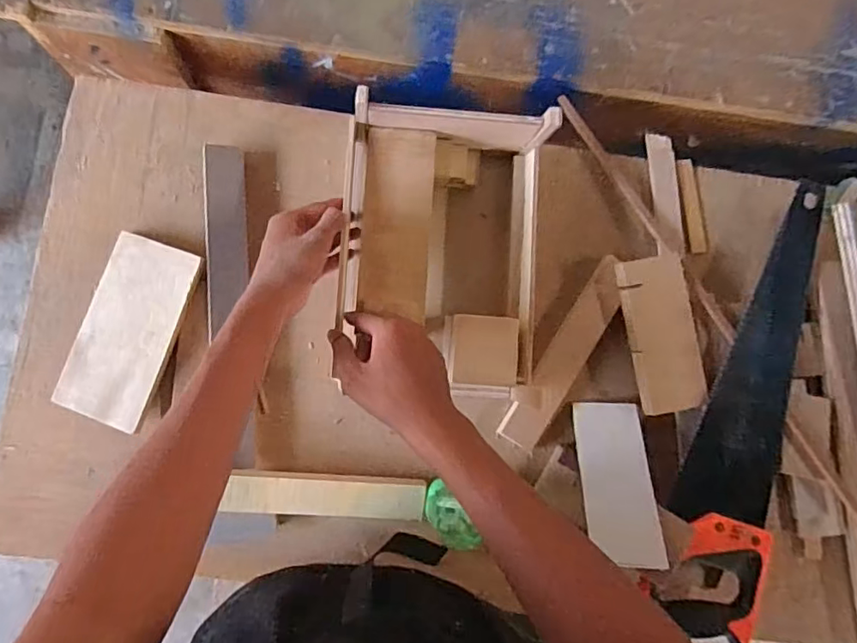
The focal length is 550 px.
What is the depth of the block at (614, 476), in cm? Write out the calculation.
Edges: (600, 403), (632, 569)
True size: about 17.9 cm
Size in the image = sqrt((632 - 600)^2 + (569 - 403)^2) = 169 px
Depth = focal length * true size / size in the image = 550 * 17.9 / 169 = 58.3 cm
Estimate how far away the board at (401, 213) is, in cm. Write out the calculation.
Edges: (403, 130), (390, 314)
True size: about 18.5 cm
Size in the image = sqrt((403 - 390)^2 + (314 - 130)^2) = 184 px
Depth = focal length * true size / size in the image = 550 * 18.5 / 184 = 55.3 cm
